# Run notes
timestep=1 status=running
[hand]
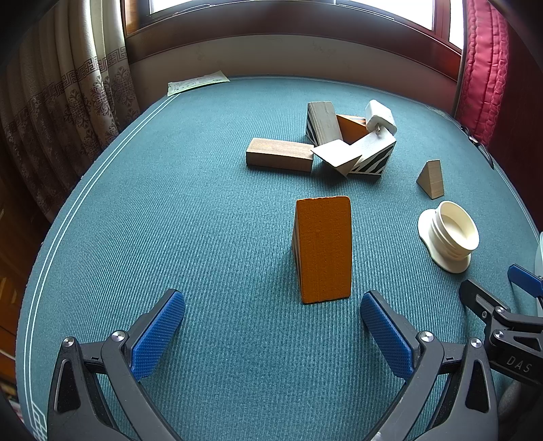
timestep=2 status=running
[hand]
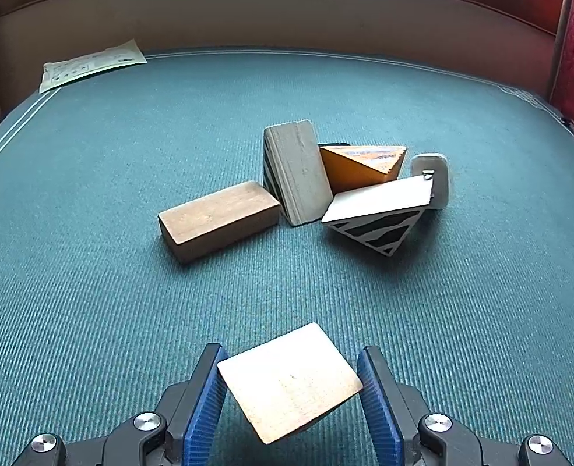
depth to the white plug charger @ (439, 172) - 0.185 m
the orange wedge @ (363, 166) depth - 0.196 m
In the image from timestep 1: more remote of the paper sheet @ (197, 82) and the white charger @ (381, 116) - the paper sheet
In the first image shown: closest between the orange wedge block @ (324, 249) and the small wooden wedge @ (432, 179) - the orange wedge block
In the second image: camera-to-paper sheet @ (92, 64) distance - 0.392 m
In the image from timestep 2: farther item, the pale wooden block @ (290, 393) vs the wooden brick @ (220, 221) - the wooden brick
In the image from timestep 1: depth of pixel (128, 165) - 0.199 m
